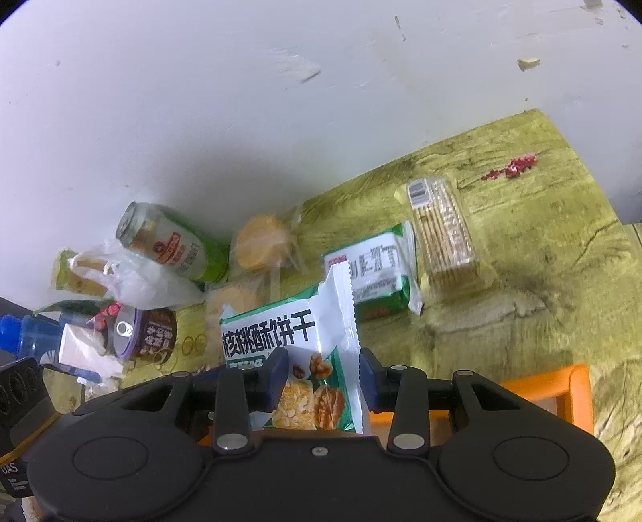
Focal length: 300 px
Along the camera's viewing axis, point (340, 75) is 0.222 m out.
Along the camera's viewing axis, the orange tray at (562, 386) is 0.130 m out.
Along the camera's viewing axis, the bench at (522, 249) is 0.216 m out.
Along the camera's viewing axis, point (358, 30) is 0.181 m out.
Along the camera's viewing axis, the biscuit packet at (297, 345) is 0.140 m out.
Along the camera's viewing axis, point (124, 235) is 0.299 m out.
